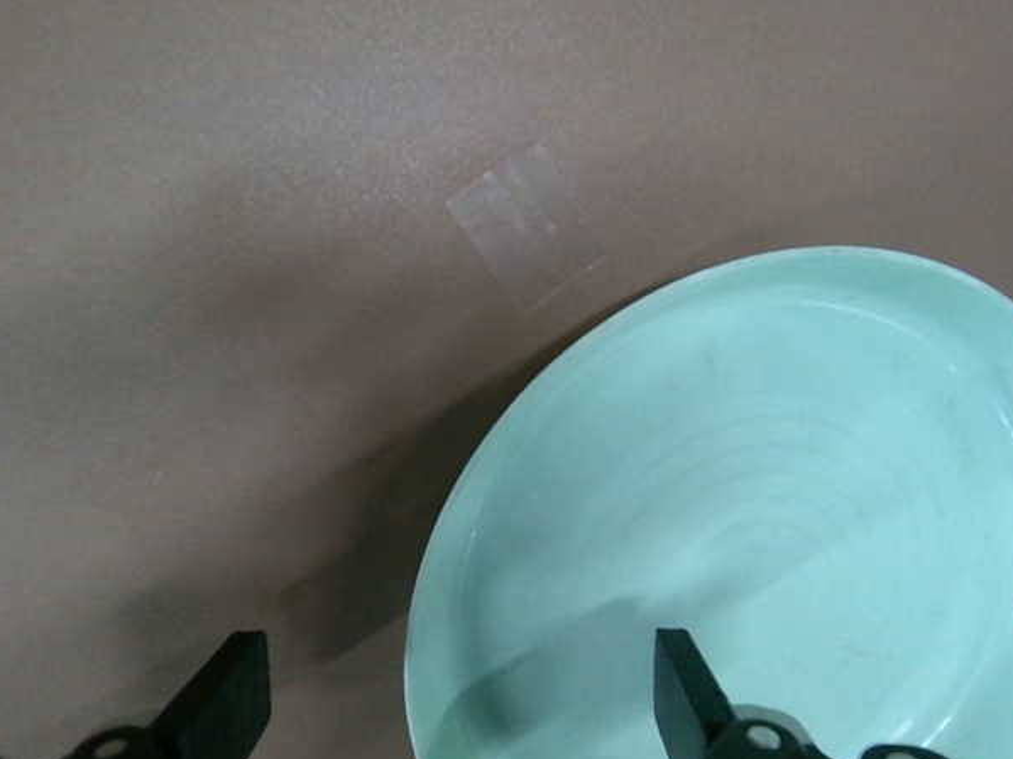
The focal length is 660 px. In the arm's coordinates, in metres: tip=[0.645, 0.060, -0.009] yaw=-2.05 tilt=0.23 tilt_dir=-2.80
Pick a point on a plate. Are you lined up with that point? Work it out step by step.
Plate: at (777, 462)
Where the gripper would land: (461, 645)
Gap right in the image ≈ 0.083 m
Gap up in the image ≈ 0.043 m
Image right, in the arm's axes = (cos(yaw), sin(yaw)) = (cos(-2.05), sin(-2.05)) = (-0.461, -0.887)
Image up, in the arm's axes = (-sin(yaw), cos(yaw)) = (0.887, -0.461)
Move = gap right * image right + gap up * image up = 0.083 * (-0.461, -0.887) + 0.043 * (0.887, -0.461) = (0.000, -0.093) m
Goal = tip + move = (0.645, 0.060) + (0.000, -0.093) = (0.645, -0.033) m
Length of the move = sqrt(0.000^2 + (-0.093)^2) = 0.093 m
Lined up (within 0.02 m)? 0.093 >= 0.02, so no
